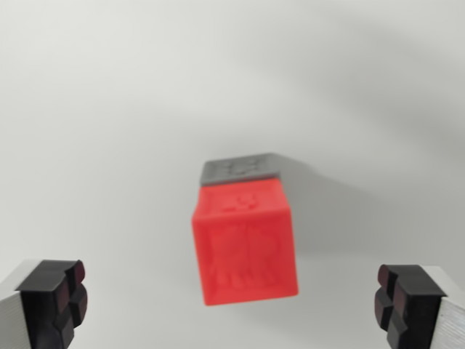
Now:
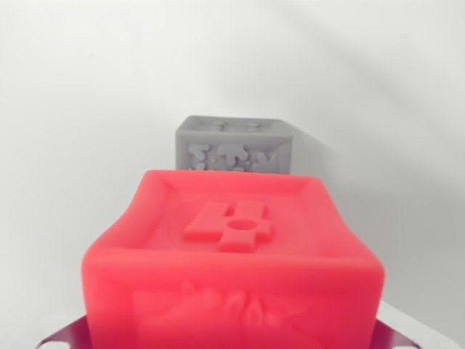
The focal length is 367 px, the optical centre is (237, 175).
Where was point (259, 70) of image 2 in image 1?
[250, 120]
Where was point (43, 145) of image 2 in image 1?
[103, 202]
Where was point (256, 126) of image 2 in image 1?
[254, 163]
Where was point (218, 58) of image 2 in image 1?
[218, 117]
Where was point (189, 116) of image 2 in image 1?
[206, 161]
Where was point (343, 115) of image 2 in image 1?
[318, 141]
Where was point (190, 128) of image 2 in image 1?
[208, 176]
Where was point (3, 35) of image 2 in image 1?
[63, 130]
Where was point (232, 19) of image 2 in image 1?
[223, 89]
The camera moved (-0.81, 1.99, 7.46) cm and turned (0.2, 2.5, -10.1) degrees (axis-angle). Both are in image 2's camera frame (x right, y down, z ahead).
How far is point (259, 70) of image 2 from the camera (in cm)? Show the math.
Match in image 1: (250, 120)
Lens distortion: small
Corrected for the turn = (250, 120) rotated by (-0.2, -2.5, 10.1) degrees = (243, 123)
Disparity in y = 123 - 70 = 53 px
Pixels from centre = 123 - 175 = -52 px
Depth = (focal length · move down - pixels from centre · move ahead) / disparity = (367 · 1.99 - (-52) · 7.46) / 53 = (730.33 - (-387.92)) / 53 = 1118.25 / 53 = 21.1 cm
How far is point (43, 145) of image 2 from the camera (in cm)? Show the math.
Match in image 1: (103, 202)
Lens distortion: small
Corrected for the turn = (103, 202) rotated by (-0.2, -2.5, 10.1) degrees = (82, 178)
Disparity in x = 82 - 43 = 39 px
Pixels from centre = 82 - 237 = -155 px
Depth = (focal length · move right - pixels from centre · move ahead) / disparity = (367 · (-0.81) - (-155) · 7.46) / 39 = (-297.27 - (-1156.3)) / 39 = 859.03 / 39 = 22.0 cm
